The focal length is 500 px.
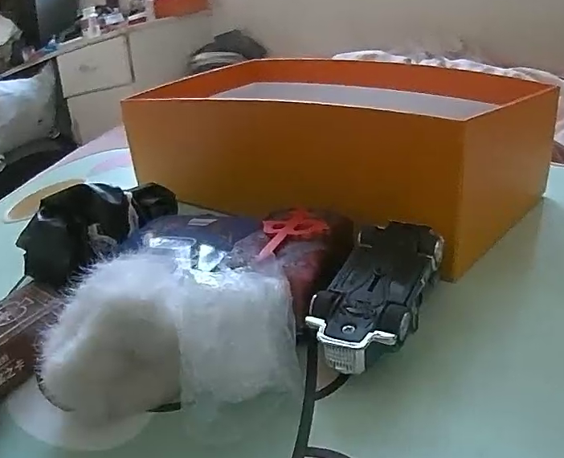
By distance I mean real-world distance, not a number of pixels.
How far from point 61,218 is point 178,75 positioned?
1.552 metres

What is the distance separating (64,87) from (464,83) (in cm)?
168.5

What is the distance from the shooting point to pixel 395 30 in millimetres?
1413

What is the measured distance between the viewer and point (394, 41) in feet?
4.693

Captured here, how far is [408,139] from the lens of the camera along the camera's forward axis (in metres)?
0.167

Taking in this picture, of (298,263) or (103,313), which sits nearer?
(103,313)

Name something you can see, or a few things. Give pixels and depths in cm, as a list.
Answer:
- black toy car [381, 296]: 14.1 cm

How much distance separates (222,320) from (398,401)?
5.5cm

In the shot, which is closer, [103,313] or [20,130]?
[103,313]

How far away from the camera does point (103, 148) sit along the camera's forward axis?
1.214 metres

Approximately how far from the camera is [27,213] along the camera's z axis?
0.377m

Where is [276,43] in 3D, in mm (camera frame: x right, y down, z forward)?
(-45, -639, 1619)

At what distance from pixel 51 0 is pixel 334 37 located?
122.9 centimetres

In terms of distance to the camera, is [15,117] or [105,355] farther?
[15,117]

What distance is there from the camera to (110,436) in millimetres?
135

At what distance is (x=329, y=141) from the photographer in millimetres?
192

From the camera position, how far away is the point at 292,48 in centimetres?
160.2

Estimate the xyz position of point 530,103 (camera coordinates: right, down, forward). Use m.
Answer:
(0.101, -0.059, 0.188)
